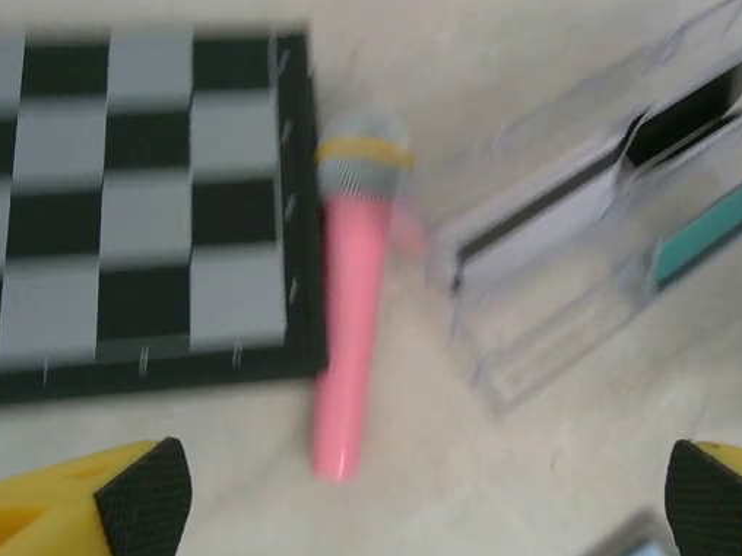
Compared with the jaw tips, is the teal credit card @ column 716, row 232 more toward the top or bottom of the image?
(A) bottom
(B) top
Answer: (B) top
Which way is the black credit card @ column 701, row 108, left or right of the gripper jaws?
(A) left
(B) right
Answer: (B) right
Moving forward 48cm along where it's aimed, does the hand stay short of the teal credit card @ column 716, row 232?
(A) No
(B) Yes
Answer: (A) No
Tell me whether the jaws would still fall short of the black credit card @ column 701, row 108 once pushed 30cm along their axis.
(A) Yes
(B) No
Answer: (B) No
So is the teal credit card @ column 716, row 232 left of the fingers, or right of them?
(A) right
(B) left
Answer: (A) right
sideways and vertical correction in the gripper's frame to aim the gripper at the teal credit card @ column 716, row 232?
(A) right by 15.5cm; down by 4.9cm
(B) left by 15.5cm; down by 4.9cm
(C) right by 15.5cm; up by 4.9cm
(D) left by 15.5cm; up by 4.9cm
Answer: (A) right by 15.5cm; down by 4.9cm
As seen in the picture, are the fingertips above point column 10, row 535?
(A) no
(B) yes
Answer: (B) yes
